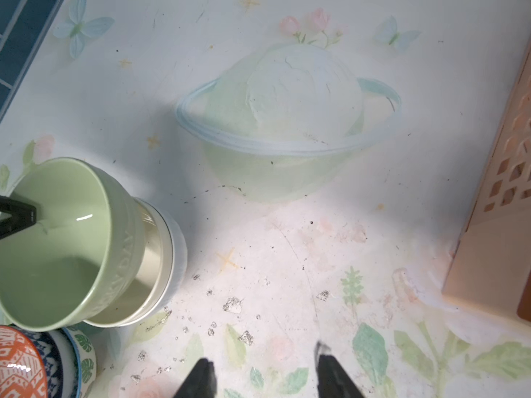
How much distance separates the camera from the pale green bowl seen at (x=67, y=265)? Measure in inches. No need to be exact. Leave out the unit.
8
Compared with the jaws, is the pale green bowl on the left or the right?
left
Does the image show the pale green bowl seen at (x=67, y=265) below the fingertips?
no
